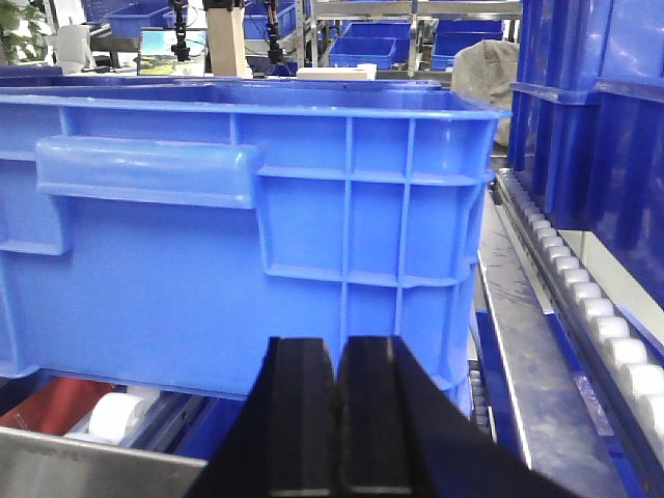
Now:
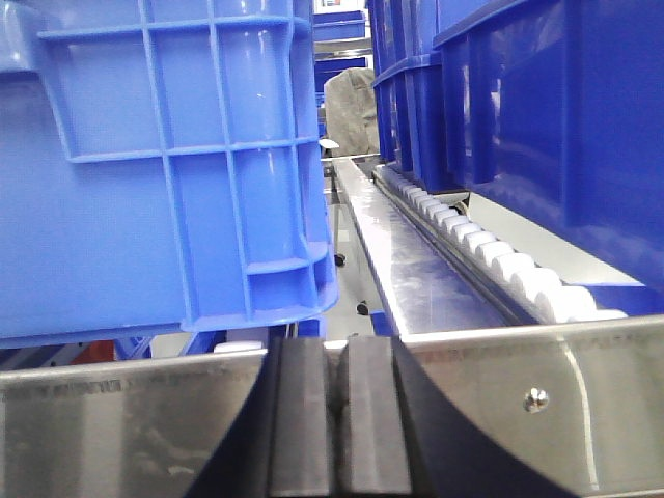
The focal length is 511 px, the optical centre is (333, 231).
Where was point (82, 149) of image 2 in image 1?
[276, 262]
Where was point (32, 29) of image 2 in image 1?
[254, 169]
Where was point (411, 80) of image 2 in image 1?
[561, 113]
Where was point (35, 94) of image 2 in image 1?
[246, 215]
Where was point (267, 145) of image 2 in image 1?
[434, 284]
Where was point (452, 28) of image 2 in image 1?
[619, 83]
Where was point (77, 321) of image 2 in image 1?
[246, 387]
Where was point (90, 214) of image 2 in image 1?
[272, 311]
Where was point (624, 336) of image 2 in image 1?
out of view
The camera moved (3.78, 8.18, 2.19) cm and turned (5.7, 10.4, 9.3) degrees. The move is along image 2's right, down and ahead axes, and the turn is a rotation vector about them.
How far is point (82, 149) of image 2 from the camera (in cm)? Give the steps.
In image 1: (276, 262)
Lens distortion: small
Corrected for the turn = (276, 262) rotated by (-5.7, -10.4, -9.3) degrees = (189, 333)
Disparity in y = 333 − 149 = 184 px
Pixels from centre = 333 − 231 = 102 px
Depth = (focal length × move down − pixels from centre × move ahead) ÷ disparity = (511 × 8.18 − 102 × 2.19) ÷ 184 = (4179.98 − 223.38) ÷ 184 = 3956.6 ÷ 184 = 21.5 cm
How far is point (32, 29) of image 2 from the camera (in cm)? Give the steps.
In image 1: (254, 169)
Lens distortion: small
Corrected for the turn = (254, 169) rotated by (-5.7, -10.4, -9.3) degrees = (151, 240)
Disparity in y = 240 − 29 = 211 px
Pixels from centre = 240 − 231 = 9 px
Depth = (focal length × move down − pixels from centre × move ahead) ÷ disparity = (511 × 8.18 − 9 × 2.19) ÷ 211 = (4179.98 − 19.71) ÷ 211 = 4160.27 ÷ 211 = 19.7 cm
